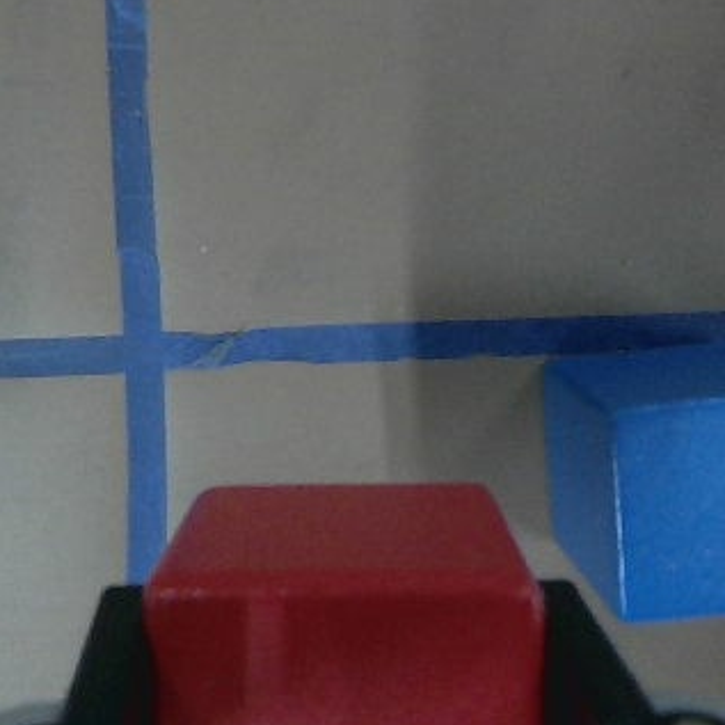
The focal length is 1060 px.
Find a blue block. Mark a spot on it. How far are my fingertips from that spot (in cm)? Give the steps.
Where the fingertips would meet: at (334, 639), depth ≈ 16.0 cm
Blue block: at (691, 456), depth ≈ 22.8 cm
Forward = object depth − fingertip depth = 22.8 − 16.0 = 6.8 cm
Right of the fingertips ≈ 8.2 cm
Down from the fingertips ≈ -1.5 cm
Straight-line distance = √(forward² + right² + down²) = √(6.8² + 8.2² + (-1.5)²) = 10.8 cm
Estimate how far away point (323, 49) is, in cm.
26.5
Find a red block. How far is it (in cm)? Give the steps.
Pixel: (346, 632)
Edges: (152, 644), (543, 644)
Span in pixels = 543 − 152 = 391 px
Actual span ≈ 4.9 cm
Depth = focal length × actual span / span in pixels = 1060 × 4.9 / 391 = 13.3 cm
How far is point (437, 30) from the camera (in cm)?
26.6
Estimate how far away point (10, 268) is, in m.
0.269
